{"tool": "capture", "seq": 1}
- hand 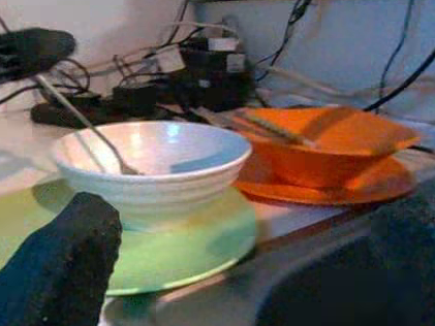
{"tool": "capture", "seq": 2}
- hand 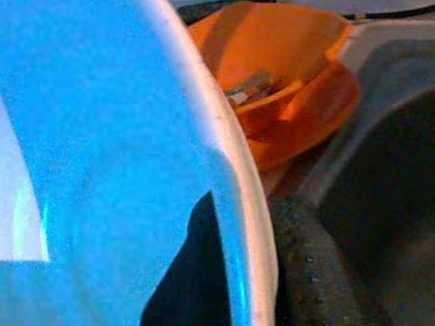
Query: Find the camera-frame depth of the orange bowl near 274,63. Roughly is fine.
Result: The depth is 15 inches.
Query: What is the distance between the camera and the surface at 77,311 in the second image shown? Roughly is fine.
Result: It's about 6 inches away.
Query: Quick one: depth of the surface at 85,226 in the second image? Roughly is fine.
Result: 6 inches or so.
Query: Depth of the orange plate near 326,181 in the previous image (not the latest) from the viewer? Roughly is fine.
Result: Its depth is about 17 inches.
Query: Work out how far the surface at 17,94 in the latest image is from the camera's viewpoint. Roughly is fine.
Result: About 6 inches.
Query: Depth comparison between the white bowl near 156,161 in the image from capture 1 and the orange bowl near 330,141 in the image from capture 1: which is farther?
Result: The orange bowl is the more distant one.
